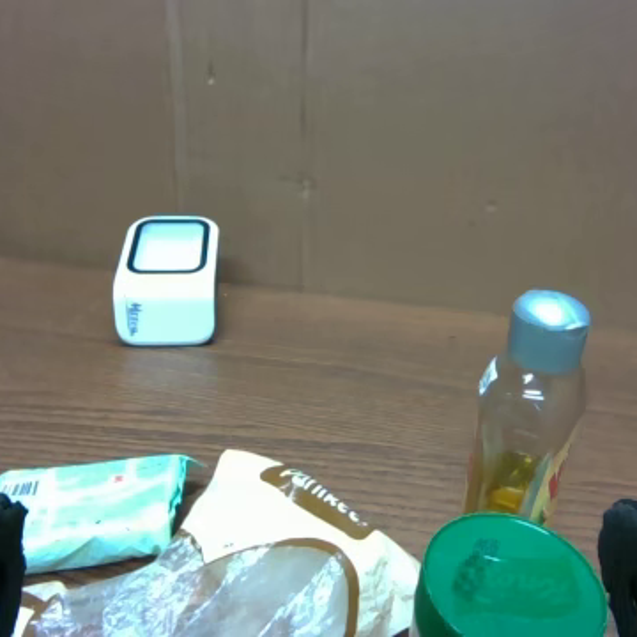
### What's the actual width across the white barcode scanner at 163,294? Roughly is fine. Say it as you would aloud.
nine centimetres

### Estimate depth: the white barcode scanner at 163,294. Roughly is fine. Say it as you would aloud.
fifty centimetres

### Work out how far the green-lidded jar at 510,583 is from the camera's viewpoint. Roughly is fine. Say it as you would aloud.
twenty-one centimetres

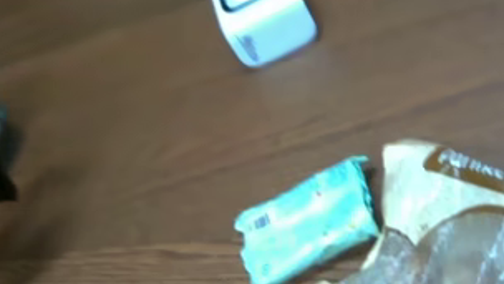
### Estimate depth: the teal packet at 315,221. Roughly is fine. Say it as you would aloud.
forty-one centimetres

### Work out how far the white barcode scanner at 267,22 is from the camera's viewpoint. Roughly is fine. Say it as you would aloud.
fifty-five centimetres

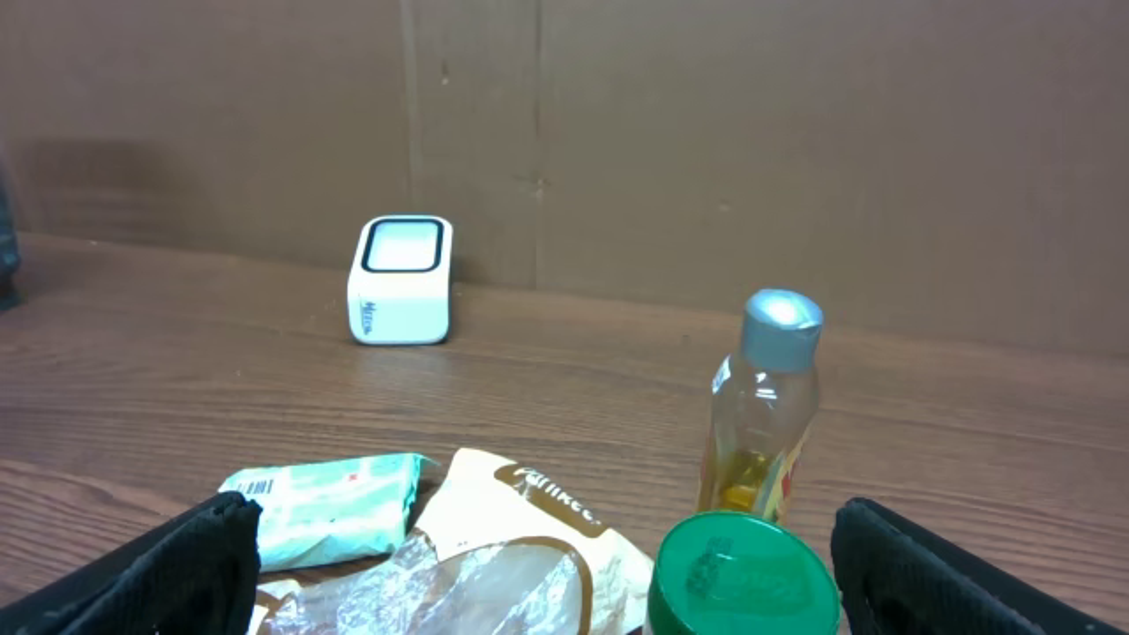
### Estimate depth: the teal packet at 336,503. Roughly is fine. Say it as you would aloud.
thirty-one centimetres

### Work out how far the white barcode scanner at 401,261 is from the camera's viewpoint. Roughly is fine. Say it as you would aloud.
fifty-three centimetres

